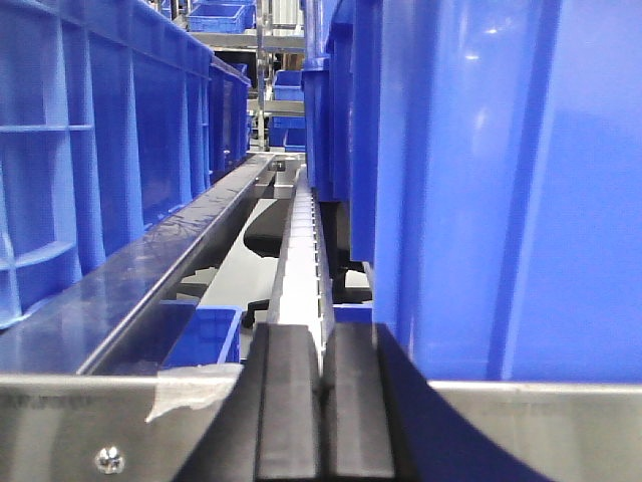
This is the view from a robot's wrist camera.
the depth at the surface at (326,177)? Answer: 56.0 centimetres
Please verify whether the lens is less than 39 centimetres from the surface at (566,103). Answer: yes
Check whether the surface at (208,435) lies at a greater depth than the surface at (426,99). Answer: no
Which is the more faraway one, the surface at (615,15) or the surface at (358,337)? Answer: the surface at (615,15)
